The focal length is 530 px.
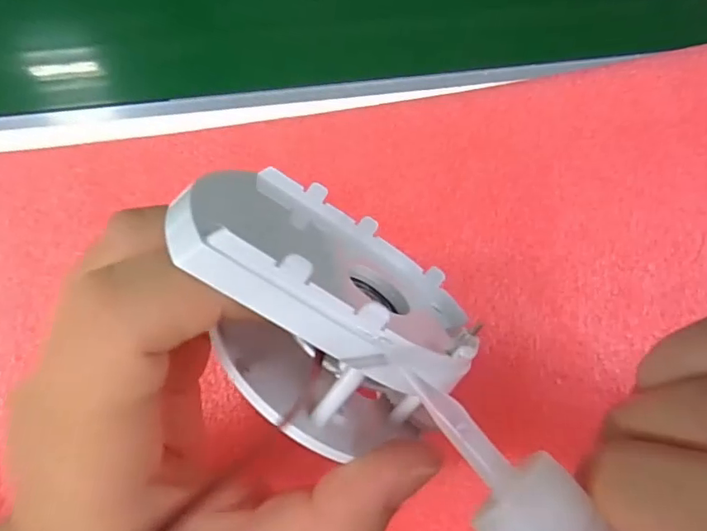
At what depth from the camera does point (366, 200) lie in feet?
0.892

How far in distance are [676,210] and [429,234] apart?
5.23 inches

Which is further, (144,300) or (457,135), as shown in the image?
(457,135)

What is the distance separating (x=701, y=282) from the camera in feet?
0.871

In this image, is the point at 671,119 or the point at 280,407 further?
the point at 671,119

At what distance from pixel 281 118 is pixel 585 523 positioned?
0.234 metres

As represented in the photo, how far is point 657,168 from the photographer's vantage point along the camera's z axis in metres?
0.272

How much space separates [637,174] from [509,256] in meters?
0.084

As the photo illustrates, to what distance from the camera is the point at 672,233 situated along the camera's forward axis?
26.8 cm

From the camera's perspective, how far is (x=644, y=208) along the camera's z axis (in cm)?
26.9

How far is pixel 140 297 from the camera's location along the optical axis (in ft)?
0.318

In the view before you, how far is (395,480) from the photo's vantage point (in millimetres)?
111

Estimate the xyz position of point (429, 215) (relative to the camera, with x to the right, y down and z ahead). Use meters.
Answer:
(0.040, -0.026, 0.273)

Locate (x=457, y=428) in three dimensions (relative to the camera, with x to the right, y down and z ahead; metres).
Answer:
(0.020, 0.031, 0.103)

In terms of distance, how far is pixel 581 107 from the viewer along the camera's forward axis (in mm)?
275

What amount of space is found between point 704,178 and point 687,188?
11 millimetres

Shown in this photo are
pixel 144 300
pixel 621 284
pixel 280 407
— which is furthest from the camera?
pixel 621 284

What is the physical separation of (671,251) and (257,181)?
0.741ft

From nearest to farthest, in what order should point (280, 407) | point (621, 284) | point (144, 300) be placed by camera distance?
point (144, 300)
point (280, 407)
point (621, 284)

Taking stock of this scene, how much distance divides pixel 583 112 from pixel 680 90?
5.6 cm

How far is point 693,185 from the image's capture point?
0.885 ft

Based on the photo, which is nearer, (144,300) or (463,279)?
(144,300)

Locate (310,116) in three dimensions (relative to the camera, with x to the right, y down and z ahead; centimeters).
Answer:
(-2.2, -7.8, 27.6)
